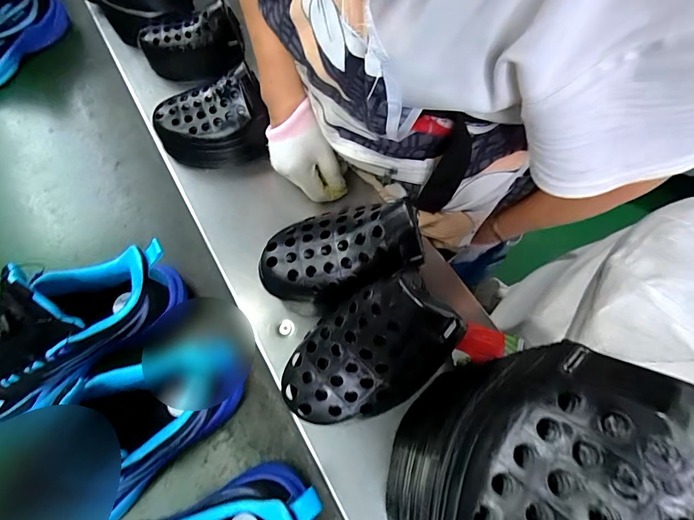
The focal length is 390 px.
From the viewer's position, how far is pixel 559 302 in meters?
0.598

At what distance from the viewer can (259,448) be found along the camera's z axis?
394mm

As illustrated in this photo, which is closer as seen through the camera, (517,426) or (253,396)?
(517,426)

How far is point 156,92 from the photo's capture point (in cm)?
54.6

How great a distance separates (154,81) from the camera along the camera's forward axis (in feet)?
1.799

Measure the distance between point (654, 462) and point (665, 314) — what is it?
15.69 inches

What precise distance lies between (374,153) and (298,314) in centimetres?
19.1

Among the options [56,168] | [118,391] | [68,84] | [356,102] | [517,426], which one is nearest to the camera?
[517,426]

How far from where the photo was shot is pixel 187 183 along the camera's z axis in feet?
1.586

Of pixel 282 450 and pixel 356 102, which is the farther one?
pixel 282 450

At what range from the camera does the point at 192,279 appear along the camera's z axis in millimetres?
450

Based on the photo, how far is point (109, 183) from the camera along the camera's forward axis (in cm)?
50.0

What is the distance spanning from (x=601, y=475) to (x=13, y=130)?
745 millimetres

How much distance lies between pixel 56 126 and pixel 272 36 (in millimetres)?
385

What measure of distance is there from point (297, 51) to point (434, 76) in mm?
108

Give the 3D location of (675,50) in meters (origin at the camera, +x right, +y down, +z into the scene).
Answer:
(0.138, -0.089, 0.169)

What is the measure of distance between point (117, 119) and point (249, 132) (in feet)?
0.745

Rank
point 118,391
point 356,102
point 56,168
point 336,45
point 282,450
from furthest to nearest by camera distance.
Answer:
point 56,168, point 282,450, point 118,391, point 356,102, point 336,45

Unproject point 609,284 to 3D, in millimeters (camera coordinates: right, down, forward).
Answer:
(317, 28, 497)

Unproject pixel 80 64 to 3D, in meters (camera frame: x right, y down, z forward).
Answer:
(-0.437, -0.320, 0.588)

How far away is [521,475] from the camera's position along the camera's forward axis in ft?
0.612

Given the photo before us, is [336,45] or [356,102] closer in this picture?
[336,45]

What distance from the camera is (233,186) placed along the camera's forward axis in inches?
19.50
